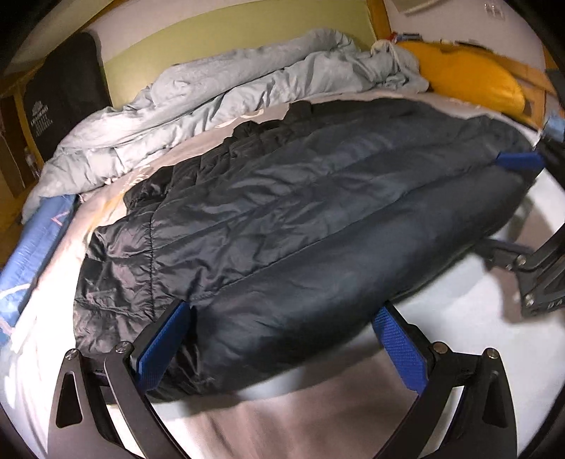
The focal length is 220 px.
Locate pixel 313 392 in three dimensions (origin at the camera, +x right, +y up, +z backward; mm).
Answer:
(17, -85, -97)

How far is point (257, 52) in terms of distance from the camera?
514 mm

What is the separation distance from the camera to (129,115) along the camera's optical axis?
17.91 inches

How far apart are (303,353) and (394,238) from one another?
0.240ft

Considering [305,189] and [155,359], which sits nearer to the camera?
[155,359]

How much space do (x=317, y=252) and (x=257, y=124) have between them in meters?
0.360

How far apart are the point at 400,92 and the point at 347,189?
0.765 metres

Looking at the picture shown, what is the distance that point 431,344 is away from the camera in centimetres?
6.2

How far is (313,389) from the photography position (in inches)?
3.88

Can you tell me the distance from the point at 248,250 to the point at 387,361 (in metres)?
0.102

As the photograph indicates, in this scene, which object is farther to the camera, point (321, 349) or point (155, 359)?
point (321, 349)

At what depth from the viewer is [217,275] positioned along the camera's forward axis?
11.3 centimetres

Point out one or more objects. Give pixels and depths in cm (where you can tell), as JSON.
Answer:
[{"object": "green headboard wall", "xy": [247, 31]}, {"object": "blue pillow", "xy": [31, 247]}, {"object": "yellow pillow", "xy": [469, 73]}, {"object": "white sheet", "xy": [317, 416], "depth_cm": 8.6}, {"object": "dark navy puffer jacket", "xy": [282, 211], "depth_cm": 12.4}, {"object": "crumpled grey duvet", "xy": [219, 95], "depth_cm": 53.5}]

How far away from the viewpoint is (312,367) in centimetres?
10.8

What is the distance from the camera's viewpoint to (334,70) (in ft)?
1.794

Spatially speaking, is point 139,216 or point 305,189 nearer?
point 305,189

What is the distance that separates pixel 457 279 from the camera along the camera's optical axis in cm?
11.6

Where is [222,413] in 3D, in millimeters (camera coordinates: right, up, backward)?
(-35, -104, -94)
